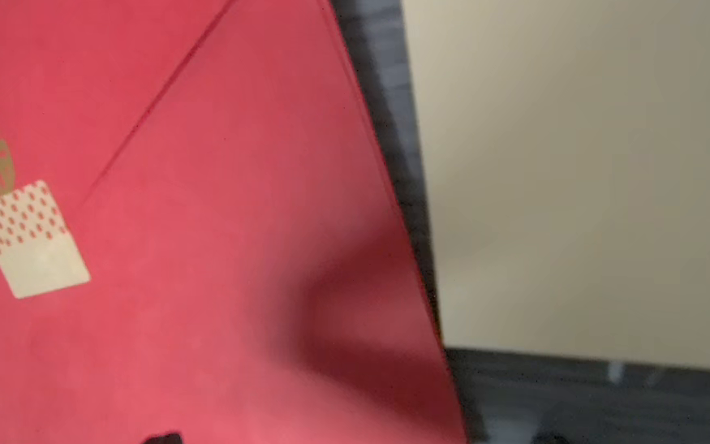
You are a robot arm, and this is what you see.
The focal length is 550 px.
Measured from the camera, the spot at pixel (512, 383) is 95 mm away.
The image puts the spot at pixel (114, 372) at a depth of 148 mm.
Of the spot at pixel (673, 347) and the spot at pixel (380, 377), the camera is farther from the spot at pixel (380, 377).
